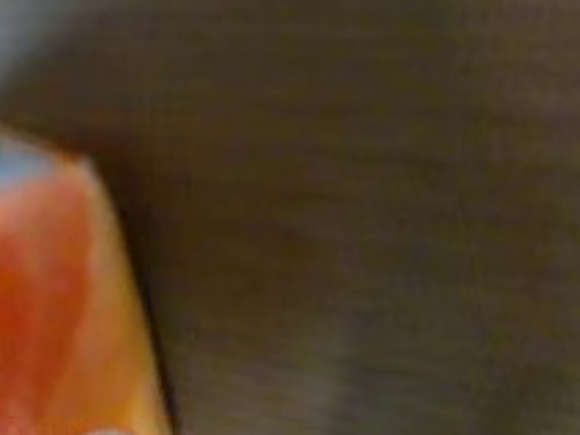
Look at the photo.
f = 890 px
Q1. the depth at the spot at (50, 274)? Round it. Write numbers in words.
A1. Eight centimetres.

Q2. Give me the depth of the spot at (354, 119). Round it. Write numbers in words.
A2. Eight centimetres.

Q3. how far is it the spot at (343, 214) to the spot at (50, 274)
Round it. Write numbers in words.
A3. Three centimetres.

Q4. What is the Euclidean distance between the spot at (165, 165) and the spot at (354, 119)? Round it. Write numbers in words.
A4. Two centimetres.

